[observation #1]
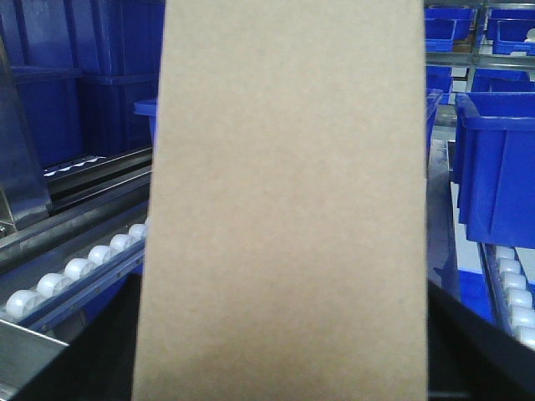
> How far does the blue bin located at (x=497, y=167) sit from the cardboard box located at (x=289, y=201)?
0.492 metres.
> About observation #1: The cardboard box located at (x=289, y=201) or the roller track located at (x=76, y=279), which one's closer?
The cardboard box.
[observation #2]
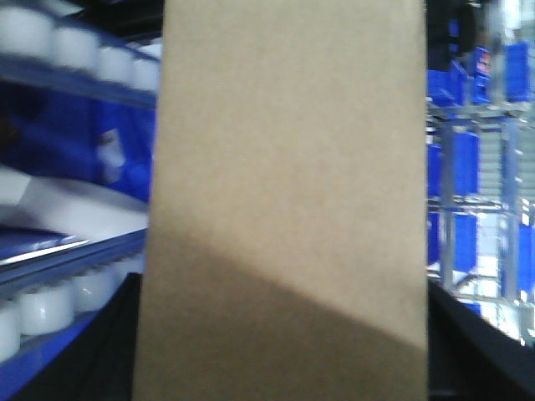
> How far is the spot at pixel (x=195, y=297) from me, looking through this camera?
0.083 metres.
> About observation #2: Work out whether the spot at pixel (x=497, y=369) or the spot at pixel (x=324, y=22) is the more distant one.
The spot at pixel (x=324, y=22).
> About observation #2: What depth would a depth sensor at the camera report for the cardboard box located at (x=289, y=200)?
0.085 metres.
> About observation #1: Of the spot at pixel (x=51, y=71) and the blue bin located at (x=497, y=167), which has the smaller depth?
The blue bin located at (x=497, y=167).
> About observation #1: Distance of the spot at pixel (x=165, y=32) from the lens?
0.086 metres.
